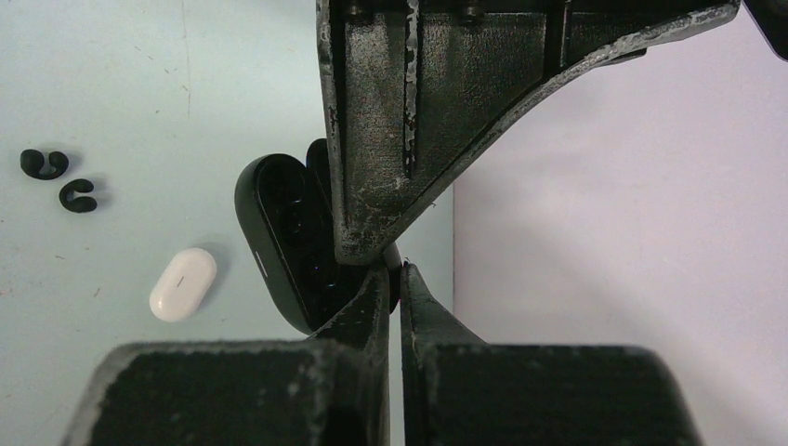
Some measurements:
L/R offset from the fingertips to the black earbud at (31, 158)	26.8 cm to the left
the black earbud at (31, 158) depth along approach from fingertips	13.9 cm
